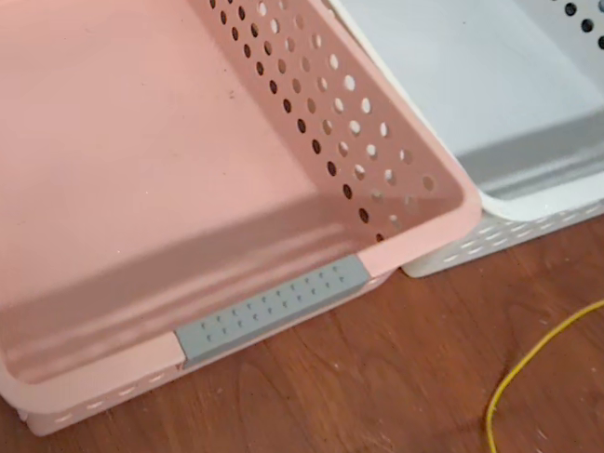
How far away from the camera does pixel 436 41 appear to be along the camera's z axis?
0.457 metres

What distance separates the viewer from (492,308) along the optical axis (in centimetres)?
37.5

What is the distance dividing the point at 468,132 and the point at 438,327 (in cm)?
12.4

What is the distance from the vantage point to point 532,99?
0.451 m

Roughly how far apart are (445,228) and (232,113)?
0.154 meters

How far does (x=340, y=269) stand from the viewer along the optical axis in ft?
0.849

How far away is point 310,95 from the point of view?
1.153 ft

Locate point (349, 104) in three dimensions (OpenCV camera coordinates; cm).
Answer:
(2.0, -5.7, 33.1)

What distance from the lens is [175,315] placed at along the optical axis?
0.315 meters

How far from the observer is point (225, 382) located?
0.312 meters

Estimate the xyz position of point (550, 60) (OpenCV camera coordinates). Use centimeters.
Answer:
(15.0, -10.4, 47.3)

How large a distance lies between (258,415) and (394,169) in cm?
12.5

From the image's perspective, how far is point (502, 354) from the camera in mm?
364

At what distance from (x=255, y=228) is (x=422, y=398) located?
109 mm

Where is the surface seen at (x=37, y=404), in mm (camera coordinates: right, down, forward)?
(-88, 57, 200)

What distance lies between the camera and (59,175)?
0.330m

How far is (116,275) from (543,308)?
0.725ft

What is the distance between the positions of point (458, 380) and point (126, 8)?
0.282 metres
